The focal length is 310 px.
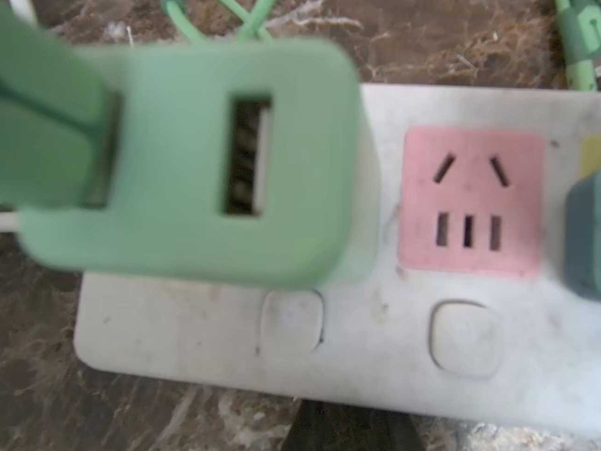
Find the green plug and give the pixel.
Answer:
(198, 157)

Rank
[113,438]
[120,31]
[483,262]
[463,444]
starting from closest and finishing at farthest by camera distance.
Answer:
1. [483,262]
2. [463,444]
3. [113,438]
4. [120,31]

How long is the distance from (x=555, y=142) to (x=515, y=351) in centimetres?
4.8

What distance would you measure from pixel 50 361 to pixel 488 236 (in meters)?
0.16

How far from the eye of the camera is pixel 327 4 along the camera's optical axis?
0.12 meters

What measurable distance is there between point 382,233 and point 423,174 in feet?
0.06

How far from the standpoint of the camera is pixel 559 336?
6.2 centimetres

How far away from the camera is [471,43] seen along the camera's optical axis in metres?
0.10

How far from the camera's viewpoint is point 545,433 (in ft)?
0.28

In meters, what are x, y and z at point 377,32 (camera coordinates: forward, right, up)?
(0.114, 0.029, 0.067)

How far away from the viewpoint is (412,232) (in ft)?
0.23

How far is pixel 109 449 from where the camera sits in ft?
0.40

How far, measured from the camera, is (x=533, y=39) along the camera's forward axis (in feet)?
0.32

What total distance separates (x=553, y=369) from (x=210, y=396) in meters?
0.10

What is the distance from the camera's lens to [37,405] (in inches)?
5.11

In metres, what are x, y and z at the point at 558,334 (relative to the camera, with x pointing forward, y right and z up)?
(0.063, 0.059, -0.023)

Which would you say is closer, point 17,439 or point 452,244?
point 452,244

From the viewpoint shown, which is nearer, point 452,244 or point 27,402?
point 452,244
